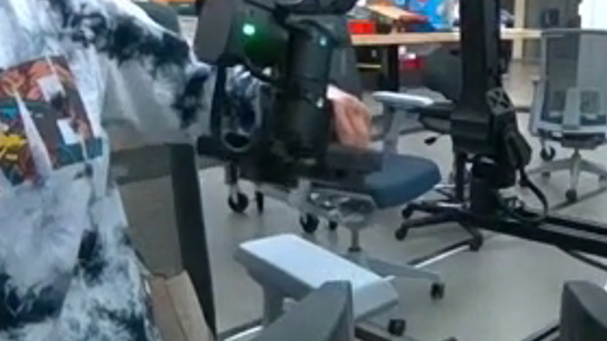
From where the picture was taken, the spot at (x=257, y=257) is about 877 millimetres away.
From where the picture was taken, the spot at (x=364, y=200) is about 2265 millimetres away.
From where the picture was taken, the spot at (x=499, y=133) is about 786 millimetres away.
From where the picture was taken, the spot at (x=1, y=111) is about 555 millimetres away.
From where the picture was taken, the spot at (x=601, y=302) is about 91 millimetres away.
